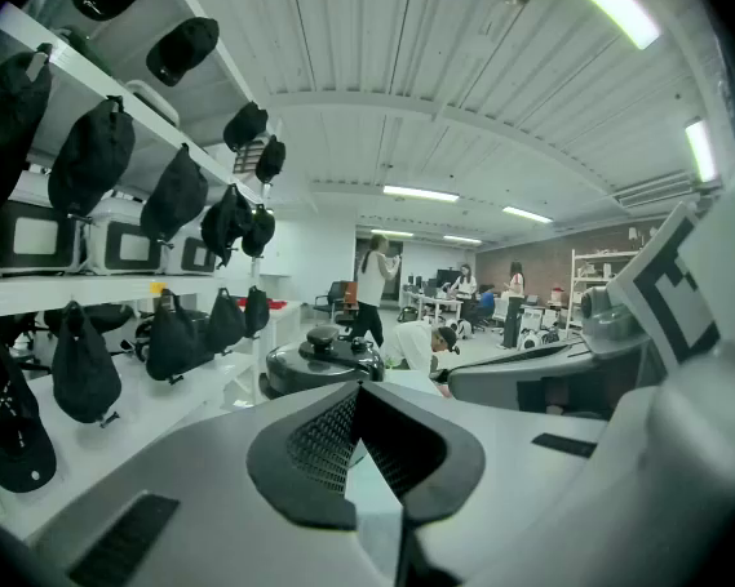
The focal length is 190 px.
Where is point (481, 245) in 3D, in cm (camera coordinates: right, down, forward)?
(349.0, -143.3, 545.8)

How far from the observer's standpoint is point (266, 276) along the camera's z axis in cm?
433.8

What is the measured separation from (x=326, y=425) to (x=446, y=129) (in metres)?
2.792

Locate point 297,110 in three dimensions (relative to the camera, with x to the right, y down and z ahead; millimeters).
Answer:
(-686, -1863, 1447)

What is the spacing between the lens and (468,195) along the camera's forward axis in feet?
11.330

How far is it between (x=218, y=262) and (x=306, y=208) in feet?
13.657

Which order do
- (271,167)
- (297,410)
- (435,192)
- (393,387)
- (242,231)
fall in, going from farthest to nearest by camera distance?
(435,192), (271,167), (242,231), (393,387), (297,410)

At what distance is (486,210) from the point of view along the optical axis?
12.315ft

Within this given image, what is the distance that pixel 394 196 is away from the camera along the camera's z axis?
10.714ft

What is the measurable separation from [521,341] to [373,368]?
12.759 ft

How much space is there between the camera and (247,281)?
850mm

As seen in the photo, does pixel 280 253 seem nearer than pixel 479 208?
No

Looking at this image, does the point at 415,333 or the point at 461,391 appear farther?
the point at 415,333

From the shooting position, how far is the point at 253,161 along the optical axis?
3.310m

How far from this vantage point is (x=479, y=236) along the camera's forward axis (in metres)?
5.031

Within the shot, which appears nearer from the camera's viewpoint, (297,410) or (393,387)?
(297,410)

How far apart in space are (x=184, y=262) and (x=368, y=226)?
4611 millimetres

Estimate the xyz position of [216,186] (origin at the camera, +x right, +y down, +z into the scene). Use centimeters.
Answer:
(-60.7, -43.1, 59.8)

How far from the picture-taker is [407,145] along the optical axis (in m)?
2.196

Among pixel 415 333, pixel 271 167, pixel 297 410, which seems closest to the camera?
pixel 297 410

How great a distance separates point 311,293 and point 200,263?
389.2 centimetres

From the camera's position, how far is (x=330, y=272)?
462.1 centimetres

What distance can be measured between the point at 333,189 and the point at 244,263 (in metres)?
2.830
